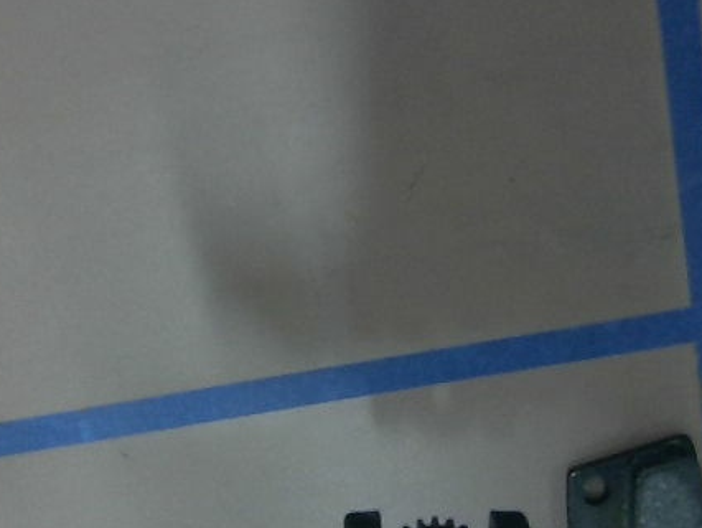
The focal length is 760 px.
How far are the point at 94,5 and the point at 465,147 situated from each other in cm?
8.7

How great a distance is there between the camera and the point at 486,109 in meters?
0.173

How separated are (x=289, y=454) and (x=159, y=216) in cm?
6.7

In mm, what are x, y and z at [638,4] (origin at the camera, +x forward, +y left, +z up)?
(168, -64, 57)

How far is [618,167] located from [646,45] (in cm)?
2.7

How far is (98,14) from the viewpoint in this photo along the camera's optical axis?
169mm

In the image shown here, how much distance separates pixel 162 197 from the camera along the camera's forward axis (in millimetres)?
177

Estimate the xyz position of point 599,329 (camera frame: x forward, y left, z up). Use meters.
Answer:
(0.184, -0.061, -0.016)

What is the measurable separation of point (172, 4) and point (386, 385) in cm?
10.0

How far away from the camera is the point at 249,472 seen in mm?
192

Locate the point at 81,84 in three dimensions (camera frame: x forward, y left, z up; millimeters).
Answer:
(172, 60, 40)

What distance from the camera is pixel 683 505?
0.181 meters

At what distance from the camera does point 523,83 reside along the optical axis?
17.1cm

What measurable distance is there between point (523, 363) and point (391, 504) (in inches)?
1.95

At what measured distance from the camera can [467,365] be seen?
0.610 ft

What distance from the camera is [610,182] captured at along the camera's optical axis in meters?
0.176

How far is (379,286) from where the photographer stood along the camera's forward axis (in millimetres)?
182

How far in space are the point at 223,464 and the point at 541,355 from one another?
84mm
